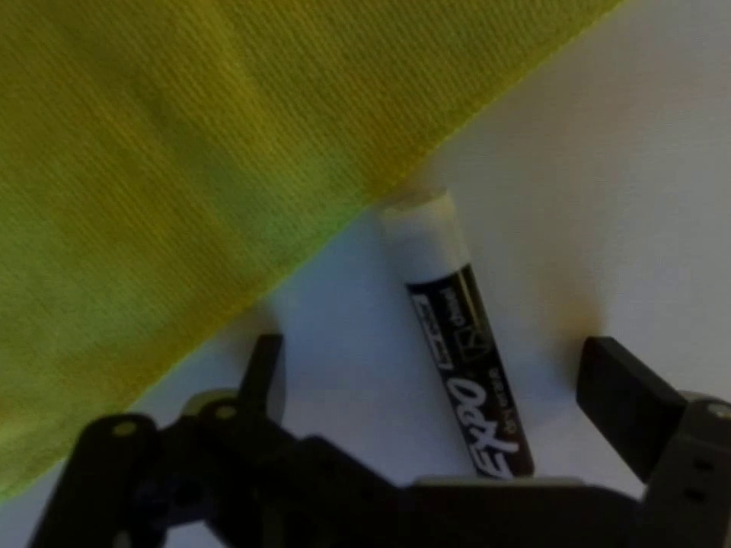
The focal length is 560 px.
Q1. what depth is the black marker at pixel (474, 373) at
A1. 14.2 centimeters

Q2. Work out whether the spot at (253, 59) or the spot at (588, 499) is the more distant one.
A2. the spot at (253, 59)

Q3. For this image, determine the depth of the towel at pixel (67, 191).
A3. 13.2 centimeters

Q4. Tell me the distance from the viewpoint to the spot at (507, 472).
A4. 15.1 centimeters

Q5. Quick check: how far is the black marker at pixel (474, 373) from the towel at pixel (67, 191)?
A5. 11.0 centimeters

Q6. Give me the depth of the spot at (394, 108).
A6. 13.6 centimeters

